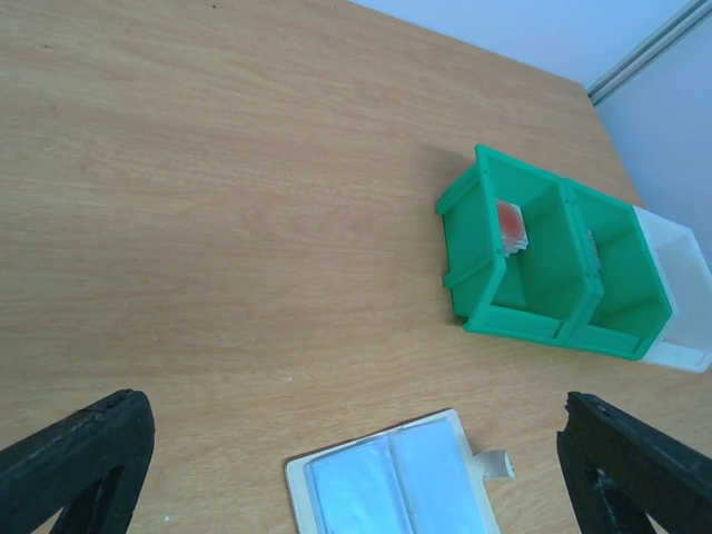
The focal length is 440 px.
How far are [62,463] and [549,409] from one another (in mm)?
447

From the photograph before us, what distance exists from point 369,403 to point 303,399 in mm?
57

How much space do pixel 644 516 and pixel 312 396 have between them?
0.884ft

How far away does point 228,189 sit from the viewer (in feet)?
1.233

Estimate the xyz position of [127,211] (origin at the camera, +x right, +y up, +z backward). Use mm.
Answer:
(-170, 39, -328)

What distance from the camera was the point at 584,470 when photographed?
83 millimetres

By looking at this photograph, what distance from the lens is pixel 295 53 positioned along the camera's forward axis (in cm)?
49.2

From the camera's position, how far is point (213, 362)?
30.7 cm

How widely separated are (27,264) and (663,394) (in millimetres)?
652

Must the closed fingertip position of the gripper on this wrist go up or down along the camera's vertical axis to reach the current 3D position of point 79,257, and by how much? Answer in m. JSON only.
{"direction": "up", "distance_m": 0.038}

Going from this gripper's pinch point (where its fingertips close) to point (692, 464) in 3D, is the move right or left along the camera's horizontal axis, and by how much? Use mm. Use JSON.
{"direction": "right", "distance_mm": 50}

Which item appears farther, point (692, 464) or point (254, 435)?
point (254, 435)

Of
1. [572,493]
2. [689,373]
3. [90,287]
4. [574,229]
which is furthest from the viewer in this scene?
[689,373]

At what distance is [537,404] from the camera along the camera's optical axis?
424mm

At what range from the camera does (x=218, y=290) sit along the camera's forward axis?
33.2 centimetres

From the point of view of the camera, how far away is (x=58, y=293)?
28.3cm

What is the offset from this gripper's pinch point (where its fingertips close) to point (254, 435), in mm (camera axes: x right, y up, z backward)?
(-68, -84, -203)

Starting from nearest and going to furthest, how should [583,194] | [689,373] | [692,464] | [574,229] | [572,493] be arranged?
[692,464], [572,493], [574,229], [583,194], [689,373]

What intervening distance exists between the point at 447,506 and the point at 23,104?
446 millimetres

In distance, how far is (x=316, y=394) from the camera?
331mm

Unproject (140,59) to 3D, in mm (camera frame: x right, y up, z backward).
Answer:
(-194, 187, -394)

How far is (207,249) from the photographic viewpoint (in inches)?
13.48

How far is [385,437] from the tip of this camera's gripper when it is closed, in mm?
260

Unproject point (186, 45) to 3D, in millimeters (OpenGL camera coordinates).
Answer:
(-164, 216, -426)

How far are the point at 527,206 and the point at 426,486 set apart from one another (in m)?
0.327

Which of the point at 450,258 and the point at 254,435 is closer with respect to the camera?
the point at 254,435

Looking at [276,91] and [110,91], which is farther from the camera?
[276,91]
